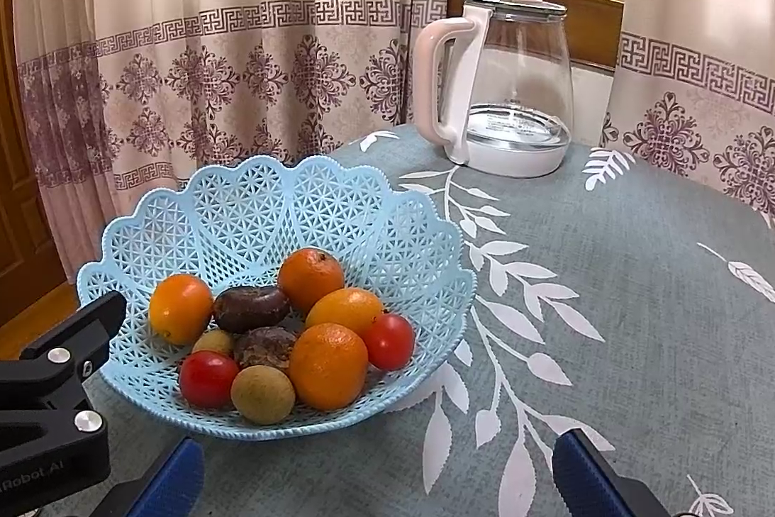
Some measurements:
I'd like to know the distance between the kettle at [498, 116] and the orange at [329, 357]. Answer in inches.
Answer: 13.6
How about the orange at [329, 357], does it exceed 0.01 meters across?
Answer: Yes.
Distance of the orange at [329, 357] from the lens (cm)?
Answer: 18.7
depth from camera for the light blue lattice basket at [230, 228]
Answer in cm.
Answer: 29.3
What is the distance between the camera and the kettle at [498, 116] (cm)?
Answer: 40.9
